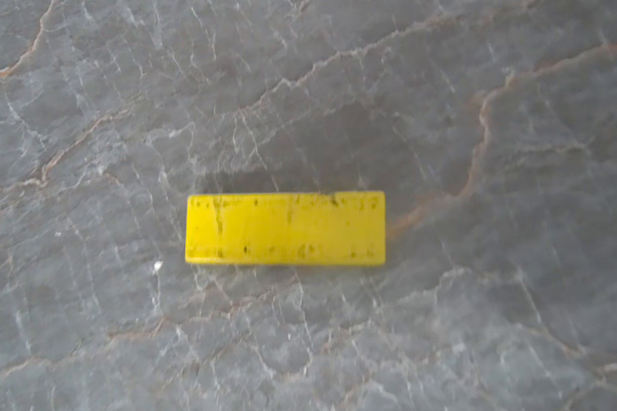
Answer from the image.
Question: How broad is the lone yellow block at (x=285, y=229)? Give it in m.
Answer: around 0.030 metres

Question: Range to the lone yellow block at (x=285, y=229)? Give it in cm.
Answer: around 15.6 centimetres

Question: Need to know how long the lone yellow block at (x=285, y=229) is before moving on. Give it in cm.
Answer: around 9.0 centimetres

